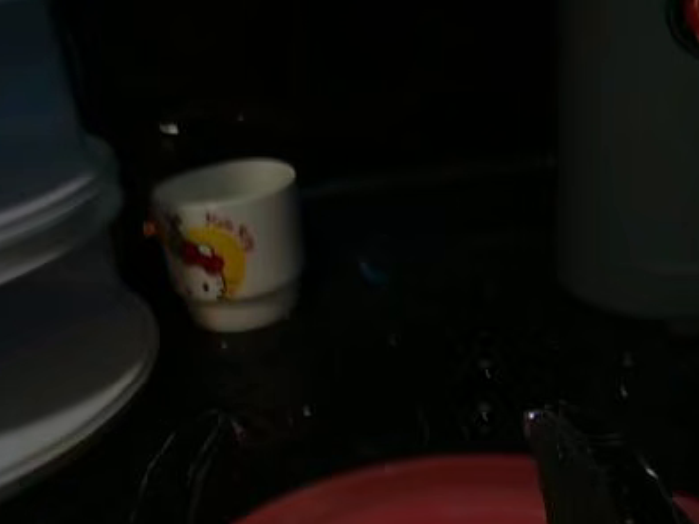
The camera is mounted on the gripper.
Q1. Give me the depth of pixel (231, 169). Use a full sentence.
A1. The estimated depth of pixel (231, 169) from the camera is 45.1 centimeters.

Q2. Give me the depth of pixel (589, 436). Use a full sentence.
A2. The estimated depth of pixel (589, 436) from the camera is 9.0 centimeters.

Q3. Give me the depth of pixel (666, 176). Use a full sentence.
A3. The estimated depth of pixel (666, 176) from the camera is 35.4 centimeters.

